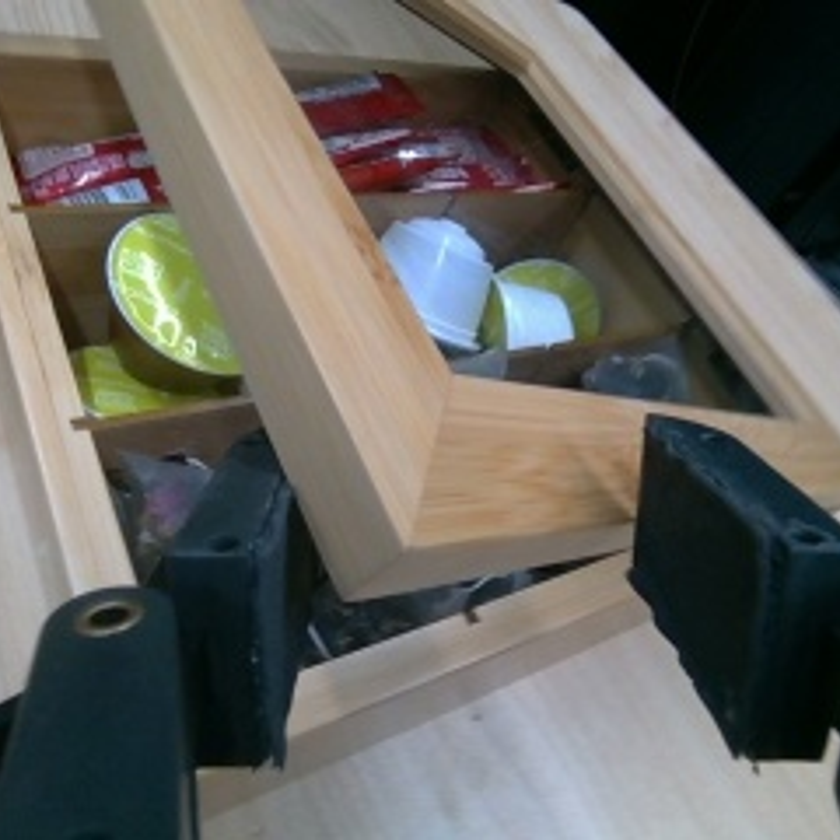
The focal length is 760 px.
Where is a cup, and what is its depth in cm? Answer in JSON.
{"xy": [435, 253], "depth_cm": 24.5}
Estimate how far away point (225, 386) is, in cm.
20.5
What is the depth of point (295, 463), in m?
0.093
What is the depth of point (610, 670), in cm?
26.8
